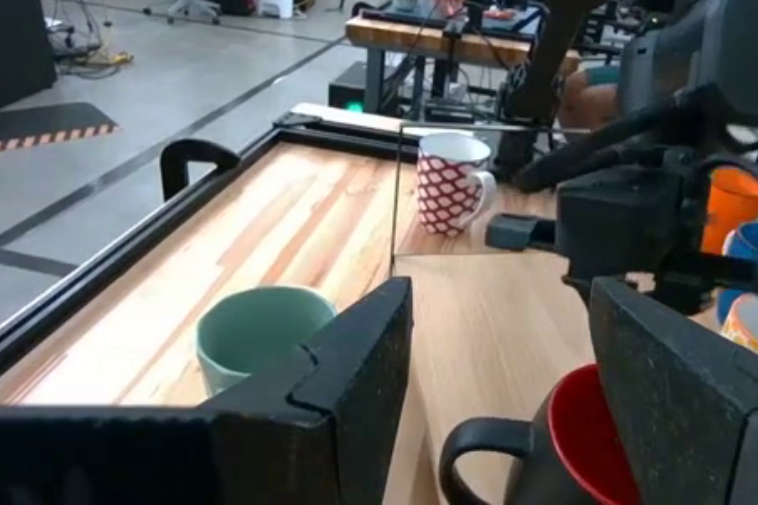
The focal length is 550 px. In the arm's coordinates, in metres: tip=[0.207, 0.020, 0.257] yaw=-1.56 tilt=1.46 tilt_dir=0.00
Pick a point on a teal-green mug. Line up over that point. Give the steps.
Teal-green mug: at (252, 329)
Going straight down, the gripper lands: below the image
Error right in the image ≈ -0.138 m
Error up in the image ≈ 0.215 m
Image right, in the arm's axes = (cos(yaw), sin(yaw)) = (cos(-1.56), sin(-1.56)) = (0.011, -1.000)
Image up, in the arm's axes = (-sin(yaw), cos(yaw)) = (1.000, 0.011)
Move = error right · image right + error up · image up = -0.138 · (0.011, -1.000) + 0.215 · (1.000, 0.011) = (0.213, 0.140) m
Target = tip + move = (0.207, 0.020) + (0.213, 0.140) = (0.420, 0.160) m
Distance to move = √(0.213² + 0.140²) = 0.255 m
Already lined up (within 0.02 m)? 0.255 ≥ 0.02, so no
